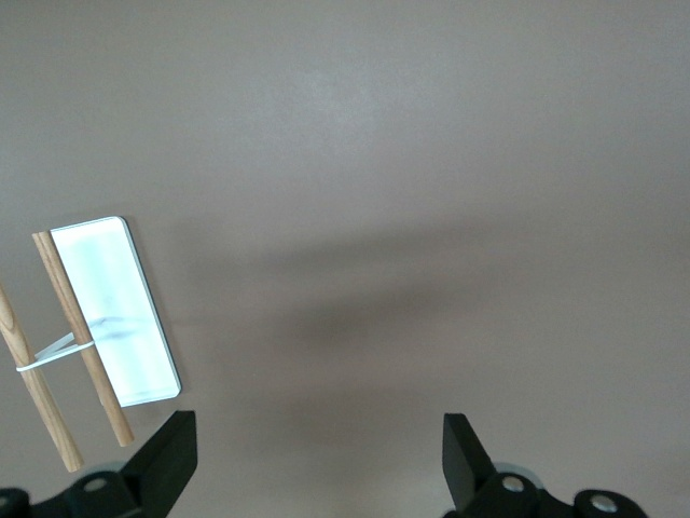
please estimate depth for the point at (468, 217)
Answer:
48.7 cm
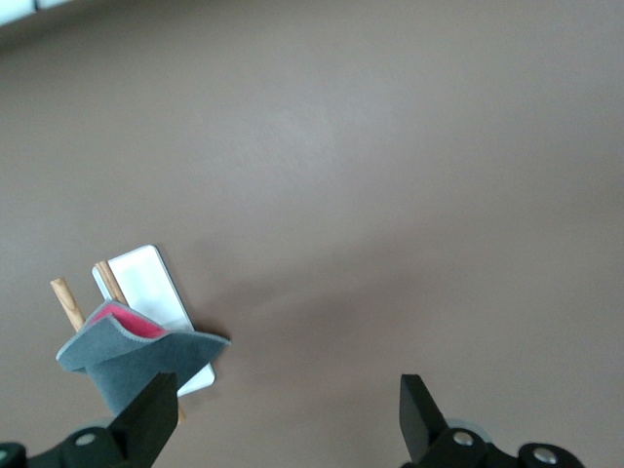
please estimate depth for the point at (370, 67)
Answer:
52.9 cm
